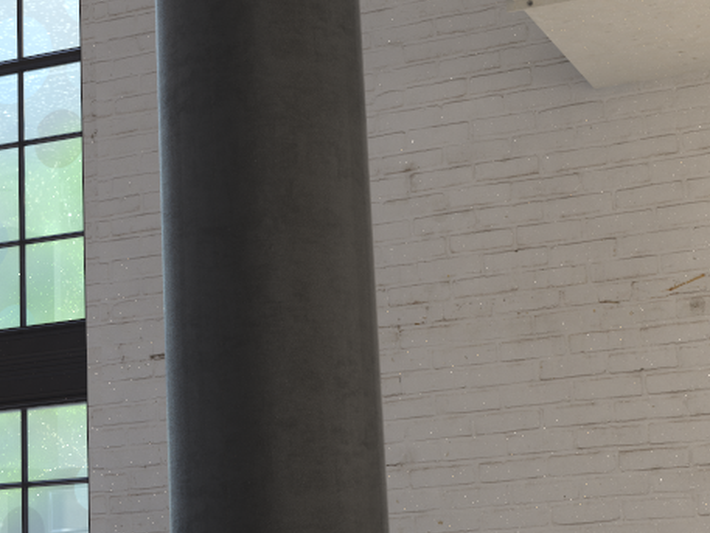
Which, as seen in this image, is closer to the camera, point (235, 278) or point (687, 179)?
point (235, 278)

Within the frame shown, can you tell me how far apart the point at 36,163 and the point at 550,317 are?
2.39 metres

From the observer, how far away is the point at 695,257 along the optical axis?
427 centimetres

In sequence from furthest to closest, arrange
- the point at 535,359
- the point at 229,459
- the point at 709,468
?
the point at 535,359 > the point at 709,468 > the point at 229,459

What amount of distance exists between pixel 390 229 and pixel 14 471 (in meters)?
1.91

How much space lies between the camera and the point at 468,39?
4.70m

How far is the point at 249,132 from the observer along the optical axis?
11.0ft

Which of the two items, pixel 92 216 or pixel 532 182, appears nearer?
pixel 532 182

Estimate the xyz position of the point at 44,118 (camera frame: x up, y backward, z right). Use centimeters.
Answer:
(60, -576, -125)

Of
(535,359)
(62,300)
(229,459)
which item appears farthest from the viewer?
(62,300)

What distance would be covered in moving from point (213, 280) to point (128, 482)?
188 centimetres

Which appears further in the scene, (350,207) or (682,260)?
(682,260)

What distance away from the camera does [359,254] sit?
135 inches

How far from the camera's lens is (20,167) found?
227 inches

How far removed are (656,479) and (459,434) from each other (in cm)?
67

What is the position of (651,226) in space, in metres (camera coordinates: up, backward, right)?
(0.13, -4.34, 0.95)

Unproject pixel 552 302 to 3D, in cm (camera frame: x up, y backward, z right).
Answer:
(-12, -444, 64)

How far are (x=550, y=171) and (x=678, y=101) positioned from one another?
47 cm

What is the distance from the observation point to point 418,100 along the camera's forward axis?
15.6 feet

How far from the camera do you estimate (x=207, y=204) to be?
335 cm

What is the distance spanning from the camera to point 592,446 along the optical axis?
4.31m

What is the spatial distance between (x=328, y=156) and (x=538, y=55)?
1.44 meters

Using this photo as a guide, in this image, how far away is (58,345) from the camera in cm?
549
